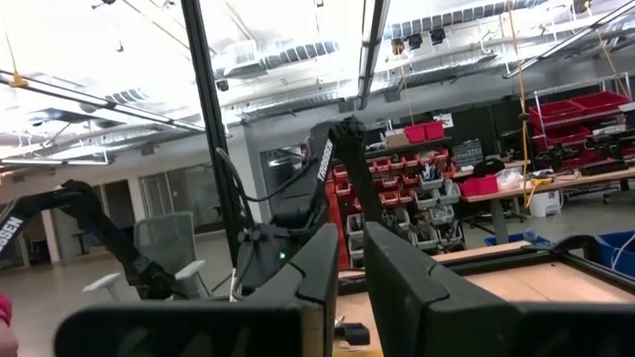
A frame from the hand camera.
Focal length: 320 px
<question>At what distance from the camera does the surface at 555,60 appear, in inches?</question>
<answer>about 162.3 inches</answer>
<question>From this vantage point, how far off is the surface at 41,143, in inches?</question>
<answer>about 159.3 inches</answer>
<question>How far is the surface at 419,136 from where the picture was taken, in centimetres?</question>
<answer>about 219.3 centimetres</answer>
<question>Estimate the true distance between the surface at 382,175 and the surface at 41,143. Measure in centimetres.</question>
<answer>about 434.4 centimetres</answer>
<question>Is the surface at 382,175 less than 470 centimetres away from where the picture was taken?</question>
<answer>yep</answer>
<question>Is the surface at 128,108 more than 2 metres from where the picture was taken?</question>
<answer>yep</answer>
